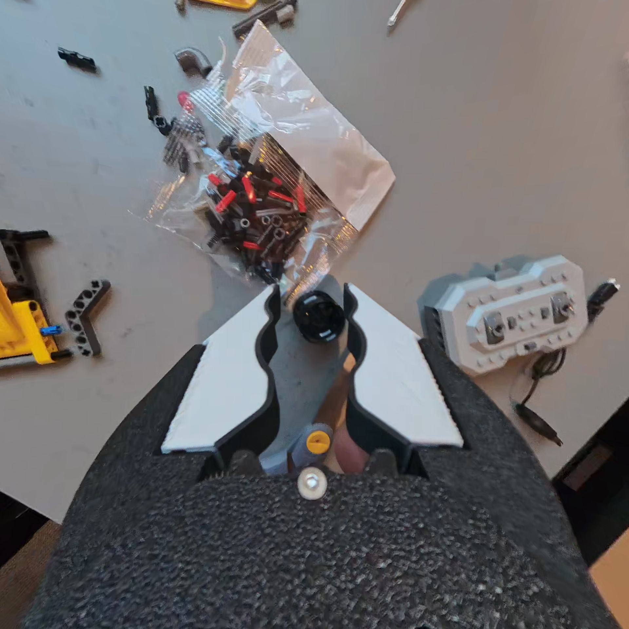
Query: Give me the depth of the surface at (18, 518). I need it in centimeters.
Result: 33.8
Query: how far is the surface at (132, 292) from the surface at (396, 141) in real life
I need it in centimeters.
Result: 20.3
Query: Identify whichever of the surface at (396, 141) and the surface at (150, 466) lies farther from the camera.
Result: surface at (396, 141)
